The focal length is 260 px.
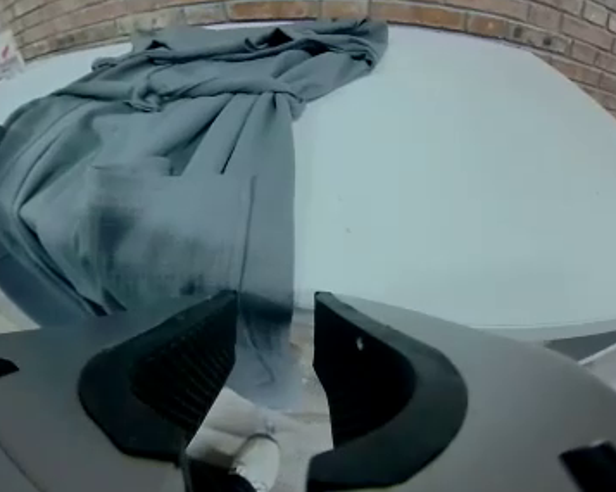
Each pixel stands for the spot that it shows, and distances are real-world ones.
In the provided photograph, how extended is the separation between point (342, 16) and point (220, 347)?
69.0 centimetres

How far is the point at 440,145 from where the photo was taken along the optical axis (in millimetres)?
185

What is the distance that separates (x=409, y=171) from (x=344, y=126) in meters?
0.066

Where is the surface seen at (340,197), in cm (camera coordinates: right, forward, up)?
(2.0, 15.1, 2.8)

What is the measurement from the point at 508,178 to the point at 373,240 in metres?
0.125

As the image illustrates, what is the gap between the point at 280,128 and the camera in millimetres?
159

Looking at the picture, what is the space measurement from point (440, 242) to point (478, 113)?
0.181 m

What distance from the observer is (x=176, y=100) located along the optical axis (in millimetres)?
190

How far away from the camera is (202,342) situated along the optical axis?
0.273 feet

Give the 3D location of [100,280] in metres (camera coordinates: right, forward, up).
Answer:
(-0.119, 0.129, -0.027)

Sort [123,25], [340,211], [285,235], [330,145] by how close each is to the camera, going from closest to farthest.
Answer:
[285,235] → [340,211] → [330,145] → [123,25]

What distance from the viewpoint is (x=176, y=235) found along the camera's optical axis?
11.6 cm

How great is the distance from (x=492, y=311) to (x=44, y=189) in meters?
0.299

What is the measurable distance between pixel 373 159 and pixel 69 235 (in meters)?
0.206

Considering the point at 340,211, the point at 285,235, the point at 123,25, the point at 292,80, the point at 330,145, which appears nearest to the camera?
the point at 285,235

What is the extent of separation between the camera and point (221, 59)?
0.269m

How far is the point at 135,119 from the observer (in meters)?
0.176

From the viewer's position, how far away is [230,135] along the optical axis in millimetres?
151

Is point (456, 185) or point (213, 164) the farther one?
point (456, 185)

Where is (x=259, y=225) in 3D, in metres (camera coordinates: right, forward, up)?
(-0.023, 0.122, 0.009)

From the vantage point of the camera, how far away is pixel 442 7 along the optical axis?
1.375ft

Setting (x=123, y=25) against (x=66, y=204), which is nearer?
(x=66, y=204)
